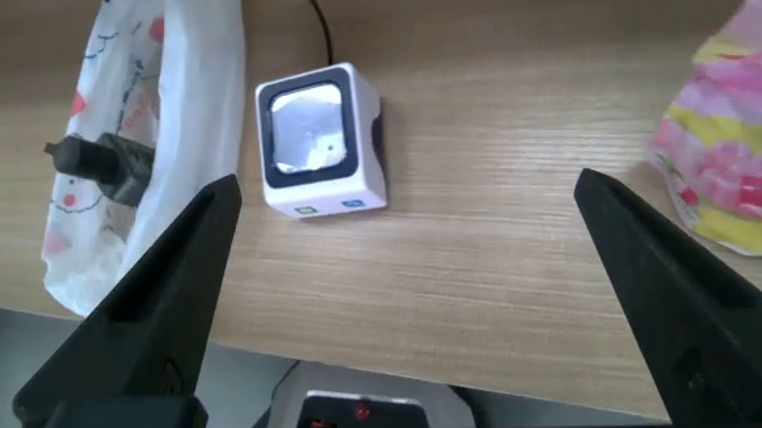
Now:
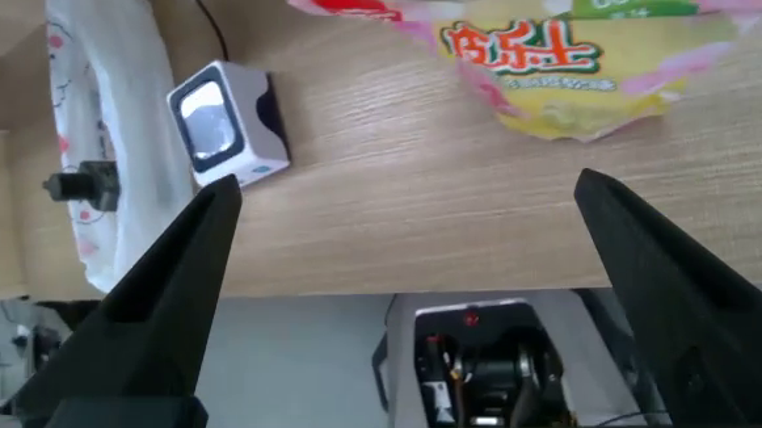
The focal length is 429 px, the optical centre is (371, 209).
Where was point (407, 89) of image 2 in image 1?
[563, 159]
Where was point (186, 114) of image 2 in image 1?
[277, 115]
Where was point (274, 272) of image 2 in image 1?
[328, 332]
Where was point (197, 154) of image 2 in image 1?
[277, 164]
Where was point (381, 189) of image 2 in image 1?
[506, 263]
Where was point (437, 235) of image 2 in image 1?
[573, 334]
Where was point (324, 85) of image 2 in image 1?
[454, 129]
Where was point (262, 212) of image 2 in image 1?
[330, 254]
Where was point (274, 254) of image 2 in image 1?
[334, 309]
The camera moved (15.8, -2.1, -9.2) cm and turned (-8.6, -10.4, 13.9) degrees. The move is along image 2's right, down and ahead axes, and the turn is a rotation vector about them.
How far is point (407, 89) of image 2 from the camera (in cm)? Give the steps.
Match in image 1: (563, 159)
Lens distortion: small
With the camera's turn undone = (563, 159) rotated by (8.6, 10.4, -13.9) degrees = (646, 21)
Shift in x = 646 - 407 = 239 px
Pixels from centre = 646 - 371 = 275 px
Depth = (focal length * move right - pixels from centre * move ahead) / shift = (429 * 15.8 - 275 * (-9.2)) / 239 = (6778.2 - (-2530)) / 239 = 9308.2 / 239 = 38.9 cm
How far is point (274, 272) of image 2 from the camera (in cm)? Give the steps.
Match in image 1: (328, 332)
Lens distortion: small
With the camera's turn undone = (328, 332) rotated by (8.6, 10.4, -13.9) degrees = (428, 263)
Shift in x = 428 - 274 = 154 px
Pixels from centre = 428 - 371 = 57 px
Depth = (focal length * move right - pixels from centre * move ahead) / shift = (429 * 15.8 - 57 * (-9.2)) / 154 = (6778.2 - (-524.4)) / 154 = 7302.6 / 154 = 47.4 cm
